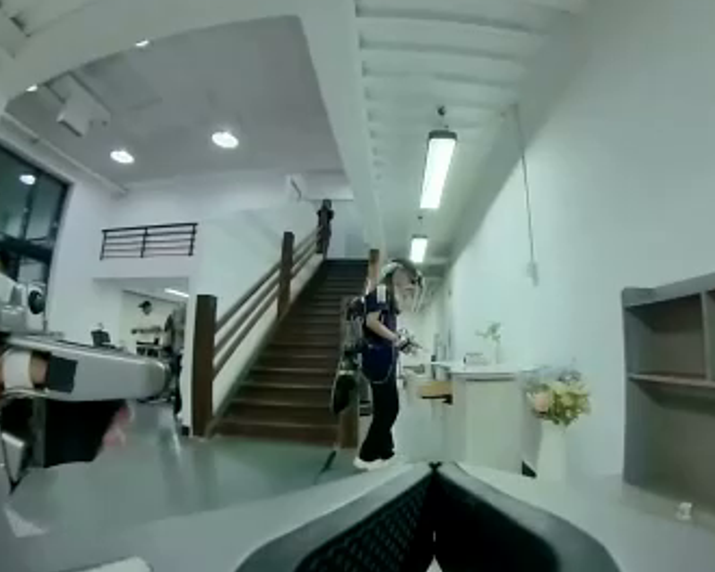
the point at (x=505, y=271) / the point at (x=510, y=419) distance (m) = 1.25
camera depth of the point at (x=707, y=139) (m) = 0.50
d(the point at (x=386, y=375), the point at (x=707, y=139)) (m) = 2.06
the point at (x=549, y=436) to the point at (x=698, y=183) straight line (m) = 0.81
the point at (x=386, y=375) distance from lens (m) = 2.15
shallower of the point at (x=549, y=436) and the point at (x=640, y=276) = point at (x=549, y=436)
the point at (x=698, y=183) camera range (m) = 0.55
